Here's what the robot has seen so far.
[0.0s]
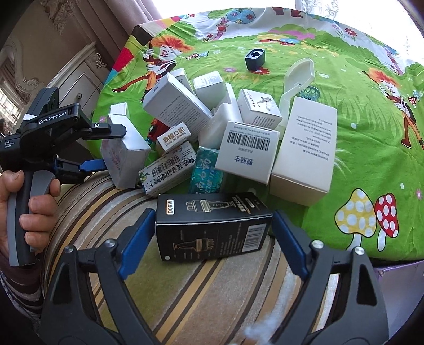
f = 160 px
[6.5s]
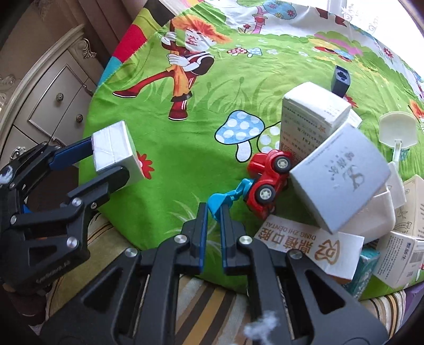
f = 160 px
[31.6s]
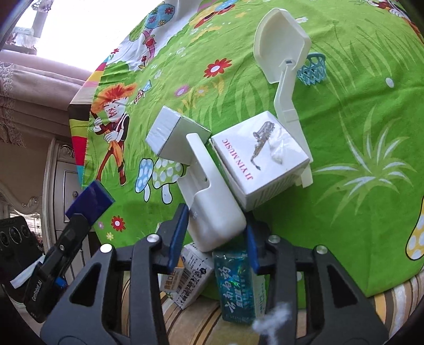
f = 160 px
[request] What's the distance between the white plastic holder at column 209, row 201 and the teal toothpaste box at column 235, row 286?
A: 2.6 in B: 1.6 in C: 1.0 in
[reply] A
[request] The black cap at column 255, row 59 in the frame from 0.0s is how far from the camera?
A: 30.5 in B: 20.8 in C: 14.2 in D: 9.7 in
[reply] D
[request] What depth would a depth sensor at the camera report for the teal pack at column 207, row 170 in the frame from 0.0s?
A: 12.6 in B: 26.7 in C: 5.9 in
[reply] C
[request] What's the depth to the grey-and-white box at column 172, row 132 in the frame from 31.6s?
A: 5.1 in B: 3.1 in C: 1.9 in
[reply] A
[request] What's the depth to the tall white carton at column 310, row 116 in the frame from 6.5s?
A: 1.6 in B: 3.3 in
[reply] B
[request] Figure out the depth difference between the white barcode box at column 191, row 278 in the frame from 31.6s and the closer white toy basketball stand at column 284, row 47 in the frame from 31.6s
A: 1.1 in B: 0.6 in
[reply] A
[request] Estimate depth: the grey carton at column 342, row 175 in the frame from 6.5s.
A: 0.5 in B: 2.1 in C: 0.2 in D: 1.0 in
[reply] B
